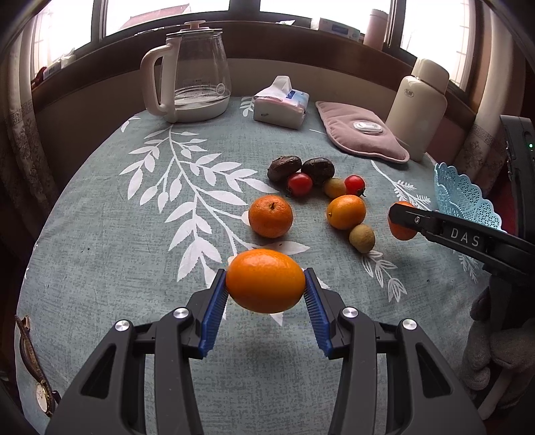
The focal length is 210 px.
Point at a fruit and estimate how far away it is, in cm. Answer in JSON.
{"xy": [264, 280], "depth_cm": 9.8}
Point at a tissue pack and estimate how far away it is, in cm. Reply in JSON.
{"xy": [279, 104], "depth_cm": 32.6}
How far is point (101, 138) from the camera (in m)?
0.485
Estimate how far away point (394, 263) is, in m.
0.184
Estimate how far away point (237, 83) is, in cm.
46.7
